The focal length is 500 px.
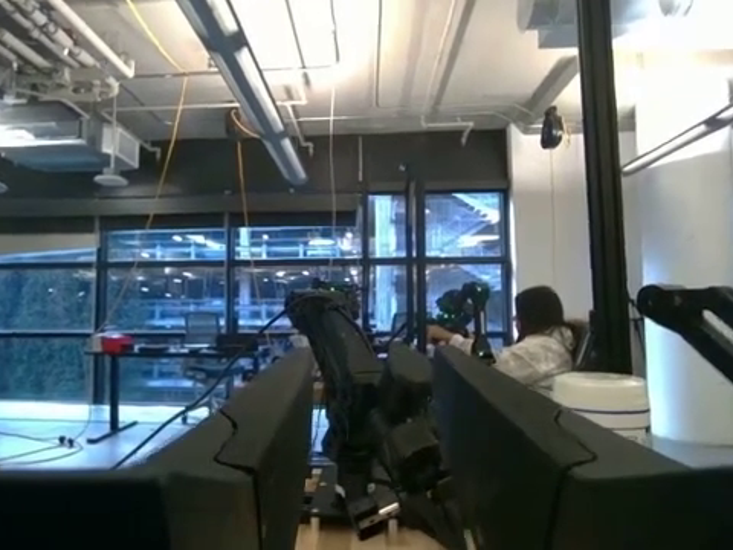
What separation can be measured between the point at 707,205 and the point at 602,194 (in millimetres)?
4032

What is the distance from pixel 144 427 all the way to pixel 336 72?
3592 mm

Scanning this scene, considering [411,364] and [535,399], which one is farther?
[411,364]

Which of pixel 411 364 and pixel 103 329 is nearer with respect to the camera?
pixel 411 364

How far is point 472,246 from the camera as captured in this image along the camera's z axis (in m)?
5.07

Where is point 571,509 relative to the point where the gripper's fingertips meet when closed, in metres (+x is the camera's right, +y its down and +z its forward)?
(0.021, 0.007, -0.051)

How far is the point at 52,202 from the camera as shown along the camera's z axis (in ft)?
16.40

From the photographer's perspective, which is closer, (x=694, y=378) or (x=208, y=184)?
(x=694, y=378)

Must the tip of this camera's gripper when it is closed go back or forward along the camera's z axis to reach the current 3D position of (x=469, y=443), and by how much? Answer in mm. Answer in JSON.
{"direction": "back", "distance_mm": 23}

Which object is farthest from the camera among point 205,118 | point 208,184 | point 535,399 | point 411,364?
point 208,184

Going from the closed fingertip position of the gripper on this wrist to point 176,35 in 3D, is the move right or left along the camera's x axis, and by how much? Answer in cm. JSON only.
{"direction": "left", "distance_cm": 137.7}

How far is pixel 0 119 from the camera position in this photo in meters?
4.08

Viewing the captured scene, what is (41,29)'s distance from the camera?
10.312 ft

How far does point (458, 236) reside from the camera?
5.10 m

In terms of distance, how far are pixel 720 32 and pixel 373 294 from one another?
10.678 feet

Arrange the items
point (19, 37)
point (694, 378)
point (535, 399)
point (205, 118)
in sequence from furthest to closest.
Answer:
point (205, 118)
point (694, 378)
point (19, 37)
point (535, 399)

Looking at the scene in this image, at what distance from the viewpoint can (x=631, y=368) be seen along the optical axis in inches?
27.36

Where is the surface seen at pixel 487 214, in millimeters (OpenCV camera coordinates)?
(1218, -608, 5101)

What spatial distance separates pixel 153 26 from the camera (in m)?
3.38

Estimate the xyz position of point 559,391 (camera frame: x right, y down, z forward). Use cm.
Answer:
(23.8, 14.5, 62.5)

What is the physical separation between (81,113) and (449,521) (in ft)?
15.44

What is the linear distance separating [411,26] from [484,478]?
152.53 inches

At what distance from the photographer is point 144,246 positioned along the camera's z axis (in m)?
4.98

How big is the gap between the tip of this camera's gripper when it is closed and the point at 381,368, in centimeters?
57.0

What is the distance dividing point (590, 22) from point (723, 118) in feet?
11.21

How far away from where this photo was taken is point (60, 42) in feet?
10.78

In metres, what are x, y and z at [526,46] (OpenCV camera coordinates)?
(1.189, -1.710, 3.788)
